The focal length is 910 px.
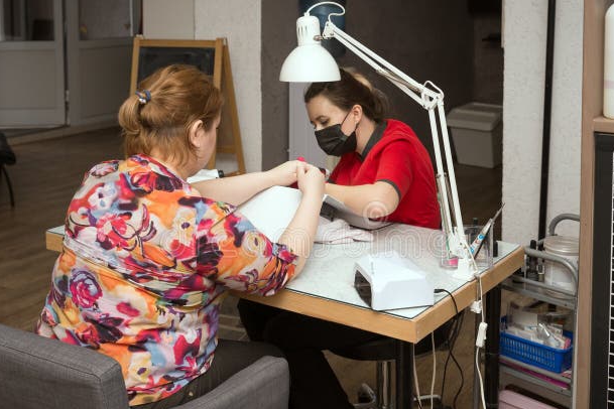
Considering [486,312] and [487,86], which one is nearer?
[486,312]

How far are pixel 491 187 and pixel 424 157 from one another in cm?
381

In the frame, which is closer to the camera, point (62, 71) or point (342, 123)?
point (342, 123)

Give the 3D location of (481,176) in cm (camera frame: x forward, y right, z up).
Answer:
(679, 130, 21)

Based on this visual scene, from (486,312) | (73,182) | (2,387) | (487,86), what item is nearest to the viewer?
(2,387)

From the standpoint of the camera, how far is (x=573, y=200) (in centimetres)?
379

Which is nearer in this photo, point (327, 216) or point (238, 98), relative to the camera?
point (327, 216)

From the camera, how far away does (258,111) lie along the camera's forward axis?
5.38 metres

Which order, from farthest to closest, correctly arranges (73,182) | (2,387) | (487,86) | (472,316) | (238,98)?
1. (487,86)
2. (73,182)
3. (238,98)
4. (472,316)
5. (2,387)

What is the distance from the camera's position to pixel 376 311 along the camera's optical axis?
1.94 m

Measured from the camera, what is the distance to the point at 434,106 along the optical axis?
2.06 m

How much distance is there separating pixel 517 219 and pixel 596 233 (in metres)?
2.09

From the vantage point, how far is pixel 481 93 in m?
8.29

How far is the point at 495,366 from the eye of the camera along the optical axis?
2.42 meters

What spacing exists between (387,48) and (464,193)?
134cm

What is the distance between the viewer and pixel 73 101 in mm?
8825

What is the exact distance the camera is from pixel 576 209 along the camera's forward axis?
3.76 m

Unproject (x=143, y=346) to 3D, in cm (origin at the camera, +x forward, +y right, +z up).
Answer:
(187, -34, -29)

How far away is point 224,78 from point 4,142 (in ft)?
5.44

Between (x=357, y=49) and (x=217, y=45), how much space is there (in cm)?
320

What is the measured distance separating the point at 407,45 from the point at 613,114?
5383mm

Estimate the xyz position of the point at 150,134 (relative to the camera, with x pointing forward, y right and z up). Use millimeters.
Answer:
(1991, -340, 152)

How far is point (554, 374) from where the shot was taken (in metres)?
2.36
